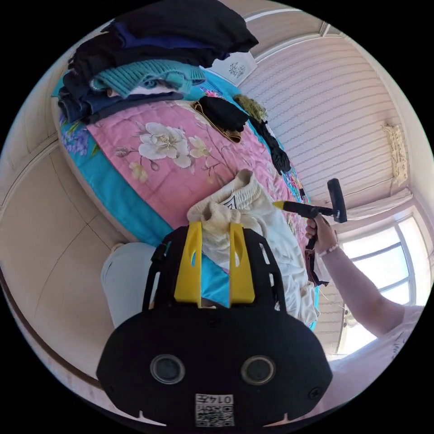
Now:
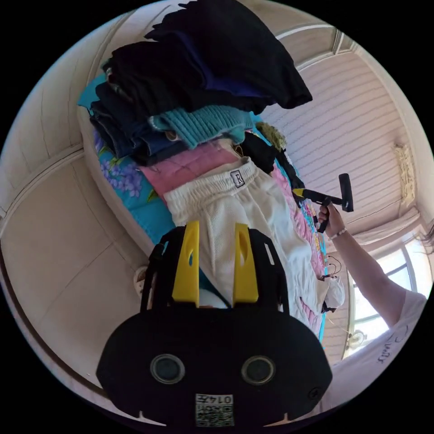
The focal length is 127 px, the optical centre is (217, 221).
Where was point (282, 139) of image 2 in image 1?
[262, 111]
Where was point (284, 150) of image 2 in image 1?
[265, 122]
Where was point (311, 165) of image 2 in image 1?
[295, 140]
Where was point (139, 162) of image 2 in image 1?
[86, 123]
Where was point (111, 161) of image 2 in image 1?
[69, 130]
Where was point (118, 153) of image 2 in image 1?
[69, 118]
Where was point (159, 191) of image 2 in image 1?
[100, 143]
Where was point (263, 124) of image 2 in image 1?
[241, 96]
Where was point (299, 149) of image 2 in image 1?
[282, 123]
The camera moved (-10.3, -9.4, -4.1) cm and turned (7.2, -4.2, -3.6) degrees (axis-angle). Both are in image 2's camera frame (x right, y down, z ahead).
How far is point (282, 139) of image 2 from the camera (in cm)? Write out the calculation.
Match in image 1: (262, 111)
Lens distortion: too large to triangulate
Estimated depth ≈ 116.0 cm
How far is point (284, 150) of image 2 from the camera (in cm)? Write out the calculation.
Match in image 1: (265, 122)
Lens distortion: too large to triangulate
Estimated depth ≈ 126.8 cm
